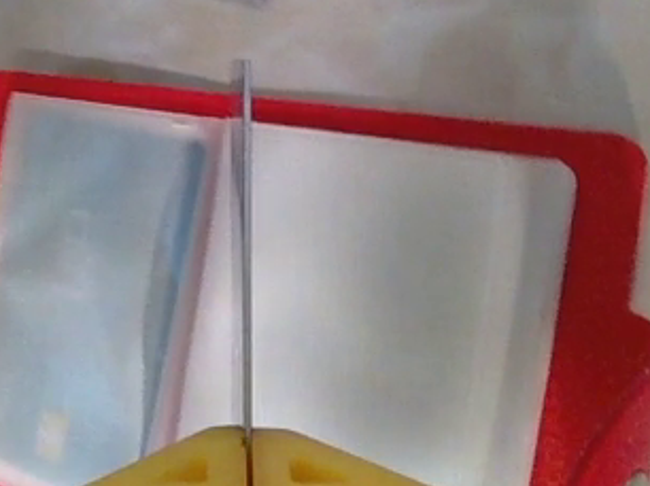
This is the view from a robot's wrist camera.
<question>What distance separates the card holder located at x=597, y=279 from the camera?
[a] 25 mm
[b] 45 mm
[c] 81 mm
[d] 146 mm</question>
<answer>[d]</answer>
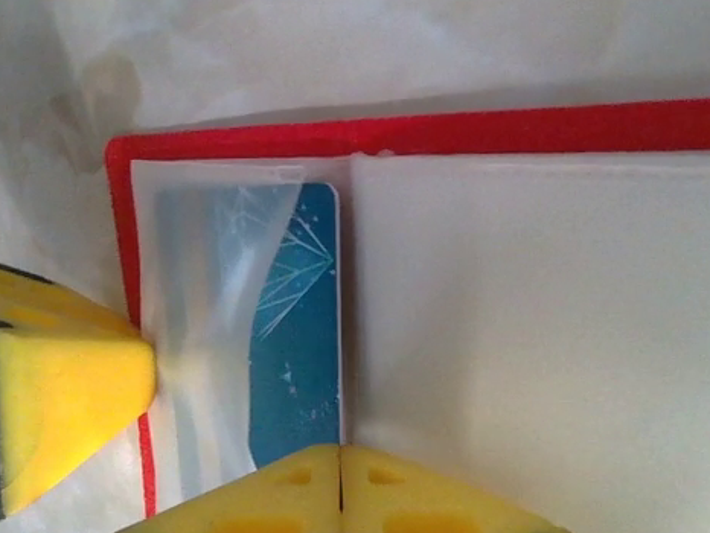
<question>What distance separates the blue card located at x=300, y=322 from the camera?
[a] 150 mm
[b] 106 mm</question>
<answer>[b]</answer>
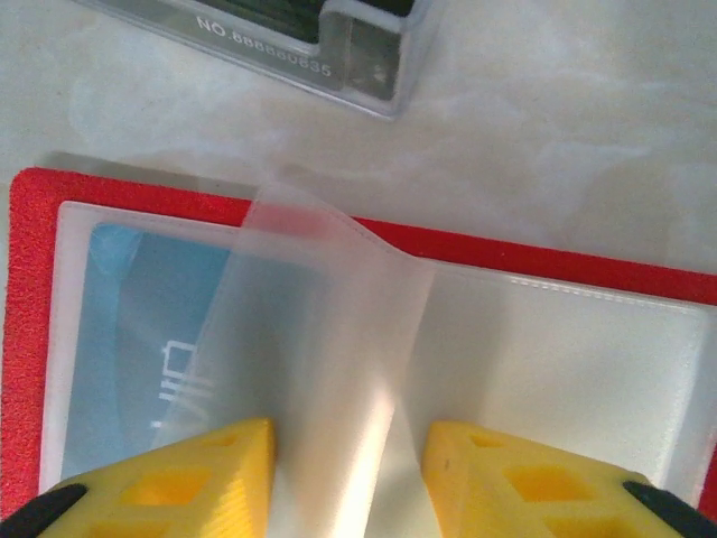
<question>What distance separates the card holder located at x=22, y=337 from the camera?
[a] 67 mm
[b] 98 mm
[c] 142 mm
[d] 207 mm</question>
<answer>[b]</answer>
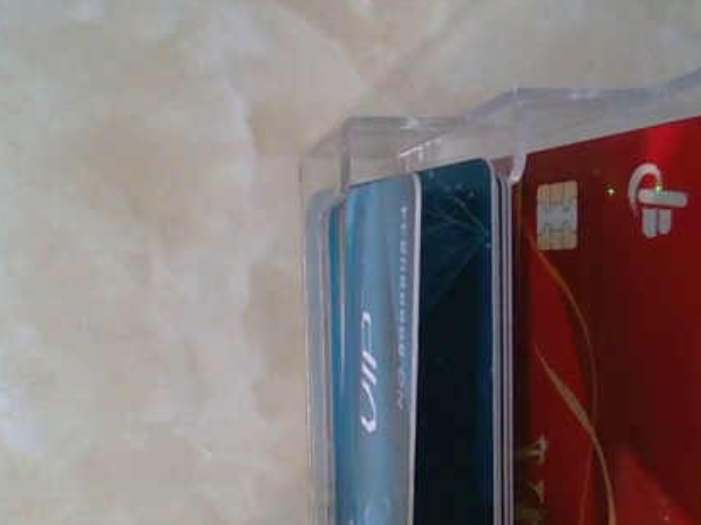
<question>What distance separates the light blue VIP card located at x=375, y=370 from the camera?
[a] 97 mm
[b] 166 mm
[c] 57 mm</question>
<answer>[a]</answer>
